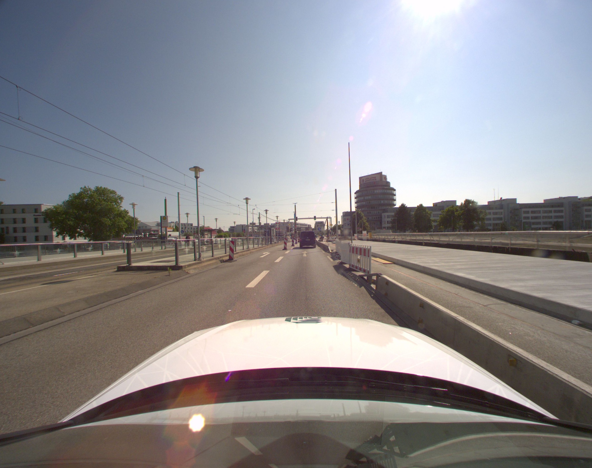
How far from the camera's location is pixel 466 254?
11.5 meters

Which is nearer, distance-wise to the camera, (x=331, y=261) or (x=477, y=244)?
(x=331, y=261)

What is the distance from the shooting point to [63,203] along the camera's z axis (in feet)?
216

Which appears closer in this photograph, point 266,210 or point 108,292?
point 108,292

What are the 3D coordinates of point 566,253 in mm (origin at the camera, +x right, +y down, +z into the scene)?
(10955, 856, 9110)

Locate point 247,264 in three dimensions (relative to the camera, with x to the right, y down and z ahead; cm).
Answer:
(-272, 164, 1144)

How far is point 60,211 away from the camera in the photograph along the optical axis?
60.1 m

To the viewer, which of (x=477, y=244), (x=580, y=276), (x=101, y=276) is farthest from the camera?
(x=477, y=244)

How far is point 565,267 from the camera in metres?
7.12

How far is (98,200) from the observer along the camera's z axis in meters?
68.1

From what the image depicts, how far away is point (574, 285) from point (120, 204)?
3773 inches

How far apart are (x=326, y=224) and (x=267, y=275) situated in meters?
48.6

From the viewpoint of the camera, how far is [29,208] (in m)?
70.9

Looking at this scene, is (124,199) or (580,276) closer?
(580,276)

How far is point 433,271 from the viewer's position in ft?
26.6

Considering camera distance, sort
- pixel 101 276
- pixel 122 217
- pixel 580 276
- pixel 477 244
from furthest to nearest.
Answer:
pixel 122 217, pixel 477 244, pixel 101 276, pixel 580 276

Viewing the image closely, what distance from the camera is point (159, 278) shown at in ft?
24.0

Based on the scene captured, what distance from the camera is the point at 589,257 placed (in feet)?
27.4

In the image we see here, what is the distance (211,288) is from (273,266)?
179 inches

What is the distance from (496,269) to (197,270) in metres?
11.2

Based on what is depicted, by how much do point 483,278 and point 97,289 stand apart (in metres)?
10.4

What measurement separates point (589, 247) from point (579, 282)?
5.18 metres

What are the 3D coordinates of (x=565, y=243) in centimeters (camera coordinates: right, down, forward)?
(1097, 45, 915)
